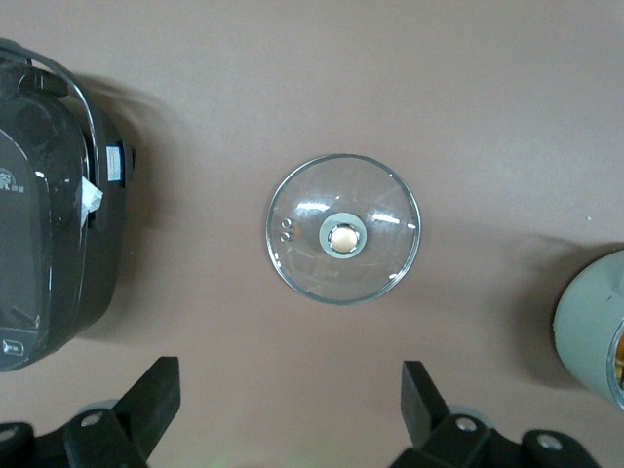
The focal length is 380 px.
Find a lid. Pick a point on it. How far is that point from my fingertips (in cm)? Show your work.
Where the fingertips would meet: at (291, 381), depth: about 16.4 cm
Lid: at (380, 258), depth: about 60.7 cm
Forward = object depth - fingertip depth = 60.7 - 16.4 = 44.3 cm
Right of the fingertips: about 11.6 cm
Down from the fingertips: about -2.9 cm
Total distance = sqrt(forward^2 + right^2 + down^2) = sqrt(44.3^2 + 11.6^2 + (-2.9)^2) = 45.9 cm
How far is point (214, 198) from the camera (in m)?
0.589
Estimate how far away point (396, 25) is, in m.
0.540
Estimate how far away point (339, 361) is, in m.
0.641
